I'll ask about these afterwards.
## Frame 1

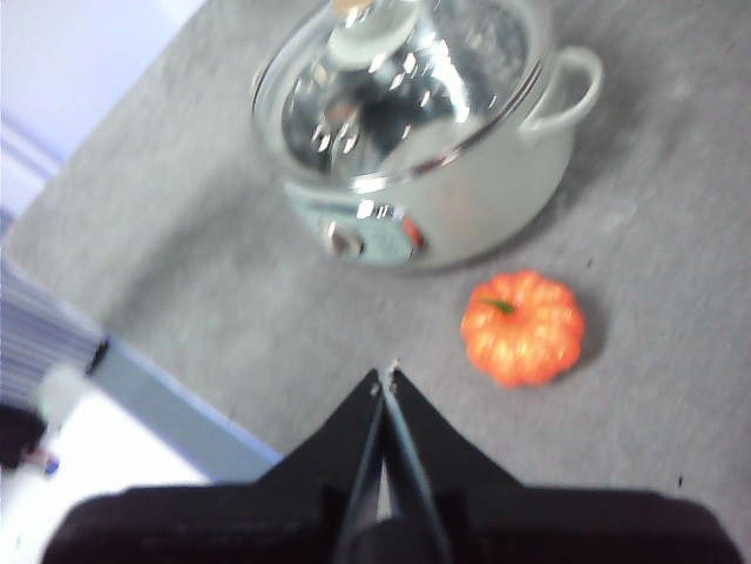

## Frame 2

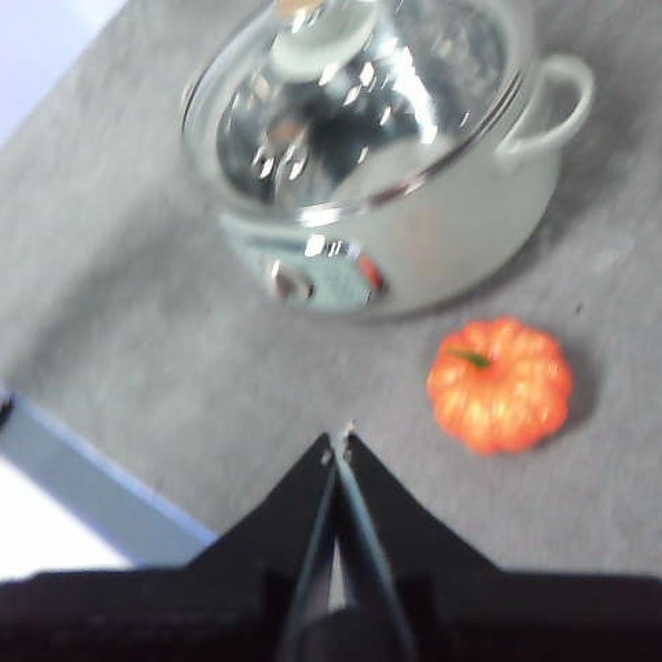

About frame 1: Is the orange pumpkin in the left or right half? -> right
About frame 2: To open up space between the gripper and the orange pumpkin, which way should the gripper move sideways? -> left
